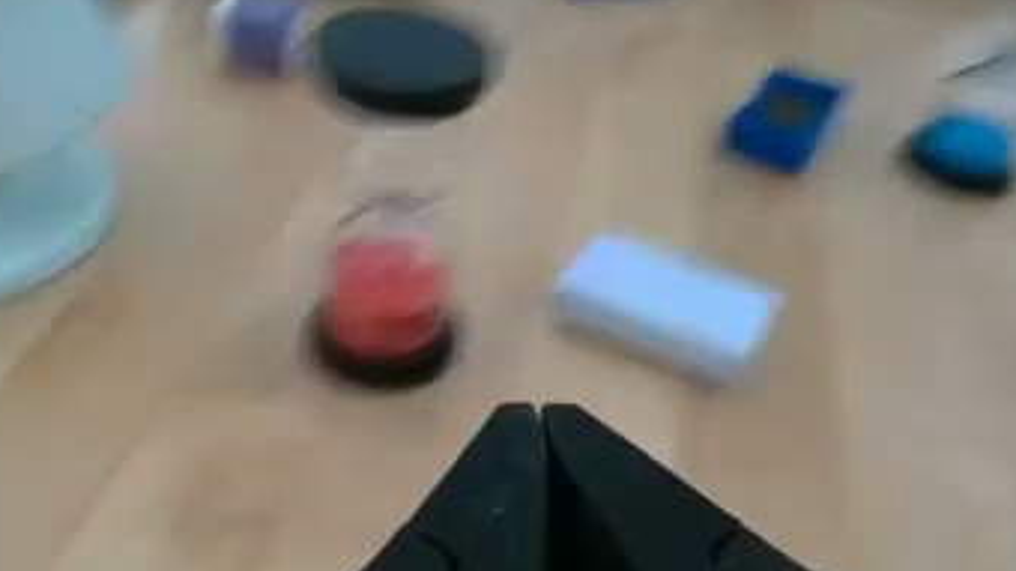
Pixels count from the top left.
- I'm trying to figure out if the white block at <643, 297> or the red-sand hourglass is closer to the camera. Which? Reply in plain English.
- Checking the white block at <643, 297> against the red-sand hourglass, the one with less depth is the red-sand hourglass.
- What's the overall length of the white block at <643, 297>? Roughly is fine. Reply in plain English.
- The span of the white block at <643, 297> along its longest direction is 0.06 metres.
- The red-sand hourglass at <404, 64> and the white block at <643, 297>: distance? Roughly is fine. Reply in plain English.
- From the red-sand hourglass at <404, 64> to the white block at <643, 297> it is 0.11 metres.
